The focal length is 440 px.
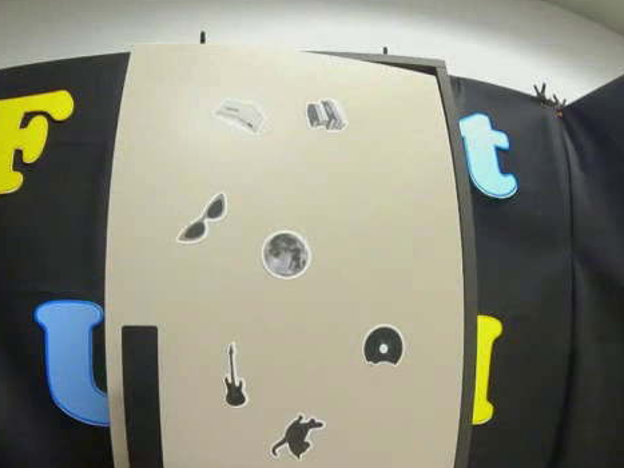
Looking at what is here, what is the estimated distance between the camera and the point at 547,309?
3.427 feet

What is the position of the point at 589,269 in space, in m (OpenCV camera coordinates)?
(0.780, 0.075, 1.053)

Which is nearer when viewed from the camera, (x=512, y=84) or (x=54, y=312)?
(x=54, y=312)

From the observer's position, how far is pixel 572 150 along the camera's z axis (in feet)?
3.813

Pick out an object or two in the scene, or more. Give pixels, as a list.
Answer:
- tall beige cabinet door (283, 344)

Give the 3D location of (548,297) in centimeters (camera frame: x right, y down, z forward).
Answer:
(64.1, 16.7, 105.3)

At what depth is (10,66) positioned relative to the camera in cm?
88.8

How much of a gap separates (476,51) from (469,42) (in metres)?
0.045

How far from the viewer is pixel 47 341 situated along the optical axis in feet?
2.430

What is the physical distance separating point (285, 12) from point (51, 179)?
80.6cm

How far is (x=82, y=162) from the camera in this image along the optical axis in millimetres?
848

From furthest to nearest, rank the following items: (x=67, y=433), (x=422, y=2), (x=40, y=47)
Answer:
(x=422, y=2), (x=40, y=47), (x=67, y=433)

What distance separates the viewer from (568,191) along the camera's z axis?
1.145 meters

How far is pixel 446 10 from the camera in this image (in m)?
1.253

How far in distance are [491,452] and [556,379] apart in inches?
11.55

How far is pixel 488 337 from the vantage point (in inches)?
39.26

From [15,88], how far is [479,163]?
1.187 m
